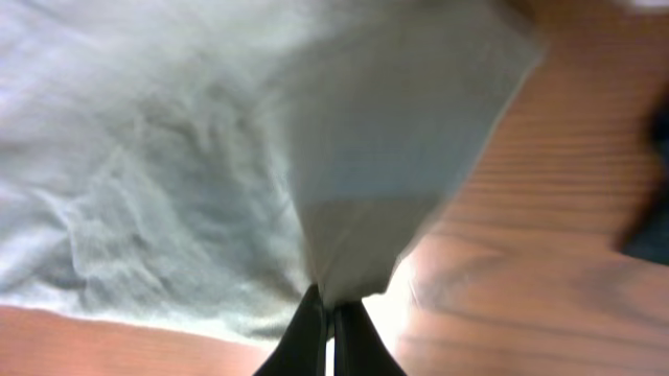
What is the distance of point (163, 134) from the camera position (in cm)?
18.1

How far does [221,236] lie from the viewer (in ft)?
0.656

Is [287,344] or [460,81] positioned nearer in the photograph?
[287,344]

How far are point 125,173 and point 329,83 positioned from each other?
0.128m

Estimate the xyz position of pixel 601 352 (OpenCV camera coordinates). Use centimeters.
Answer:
(16.6, 10.2, 20.6)

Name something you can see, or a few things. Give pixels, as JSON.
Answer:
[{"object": "hem", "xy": [355, 251]}]

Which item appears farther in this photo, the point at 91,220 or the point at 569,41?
the point at 91,220

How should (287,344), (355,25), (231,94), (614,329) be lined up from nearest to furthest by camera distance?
(287,344) < (355,25) < (231,94) < (614,329)

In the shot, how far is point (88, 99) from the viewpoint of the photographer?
179mm

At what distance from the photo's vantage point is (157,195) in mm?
196

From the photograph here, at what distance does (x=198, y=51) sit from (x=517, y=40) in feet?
0.492

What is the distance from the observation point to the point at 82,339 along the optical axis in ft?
0.782

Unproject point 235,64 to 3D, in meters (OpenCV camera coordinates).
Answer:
(-0.047, -0.060, 0.165)

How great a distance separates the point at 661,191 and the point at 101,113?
0.960 feet

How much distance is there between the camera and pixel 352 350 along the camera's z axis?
60mm

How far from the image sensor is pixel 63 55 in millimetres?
170

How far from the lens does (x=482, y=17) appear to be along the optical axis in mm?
146

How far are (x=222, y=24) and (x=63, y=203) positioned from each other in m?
0.147
